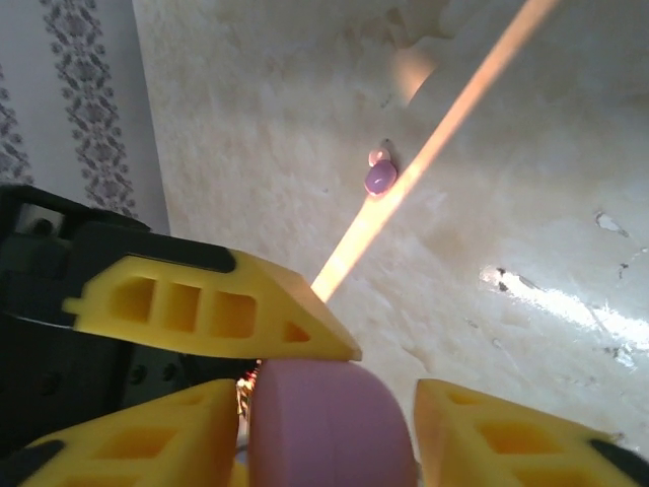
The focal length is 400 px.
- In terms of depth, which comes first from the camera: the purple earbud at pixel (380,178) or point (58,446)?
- Should be point (58,446).
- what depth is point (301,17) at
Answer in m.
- I'd say 0.265 metres.
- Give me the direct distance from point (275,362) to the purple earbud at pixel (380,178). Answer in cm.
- Roughly 16.2 centimetres in a straight line.
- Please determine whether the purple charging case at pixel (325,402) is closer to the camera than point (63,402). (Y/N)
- Y
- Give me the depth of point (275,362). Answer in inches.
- It's 3.4 inches away.
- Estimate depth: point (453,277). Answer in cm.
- 21.6 centimetres.
